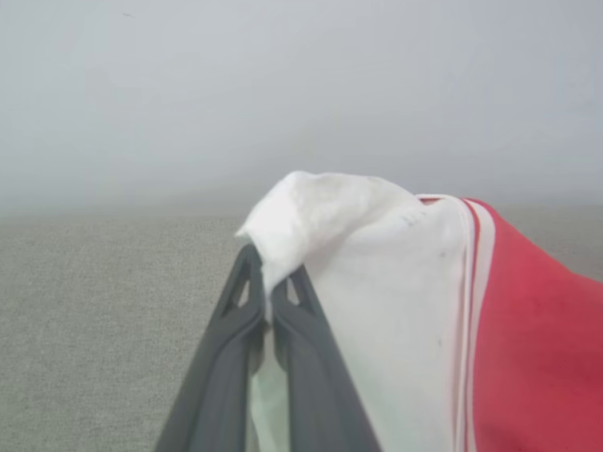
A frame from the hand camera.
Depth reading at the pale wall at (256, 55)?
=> 18.7 in.
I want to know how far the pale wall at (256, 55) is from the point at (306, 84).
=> 2.9 in.
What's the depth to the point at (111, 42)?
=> 17.2 in.
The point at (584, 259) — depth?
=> 15.9 in.
